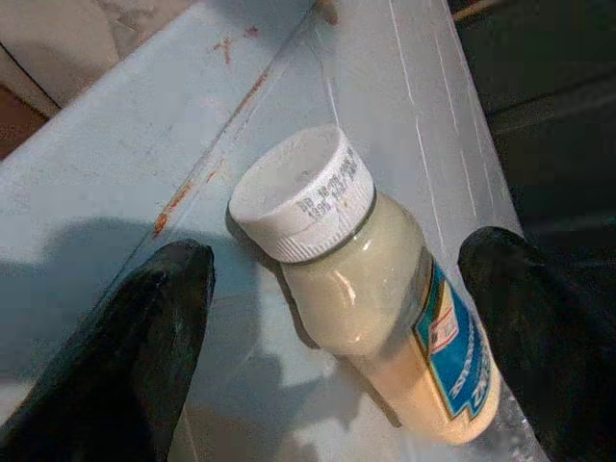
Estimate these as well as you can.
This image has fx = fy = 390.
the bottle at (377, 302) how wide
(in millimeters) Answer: Maybe 48 mm.
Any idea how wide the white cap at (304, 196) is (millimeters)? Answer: Close to 37 mm.
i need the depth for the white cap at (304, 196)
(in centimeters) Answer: Depth: 9.8 cm.
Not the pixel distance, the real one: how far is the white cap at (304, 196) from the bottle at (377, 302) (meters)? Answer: Roughly 0.041 m in a straight line.
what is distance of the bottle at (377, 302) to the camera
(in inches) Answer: That's 4.6 in.
